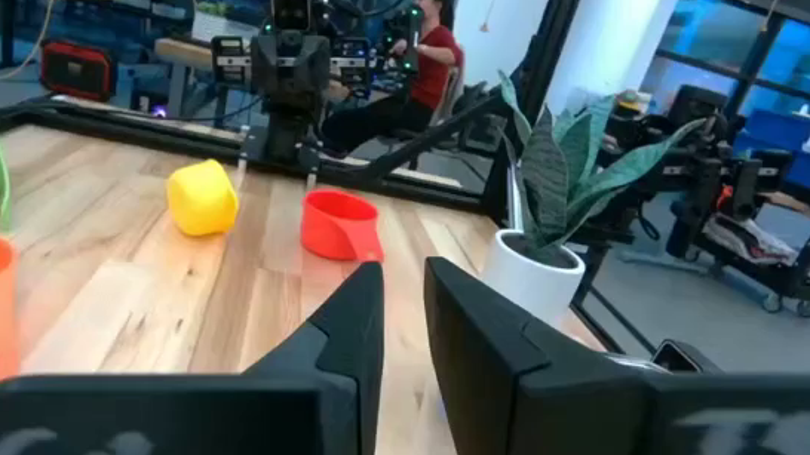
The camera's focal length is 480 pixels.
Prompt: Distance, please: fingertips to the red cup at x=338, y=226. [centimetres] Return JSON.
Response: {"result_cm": 40.7}

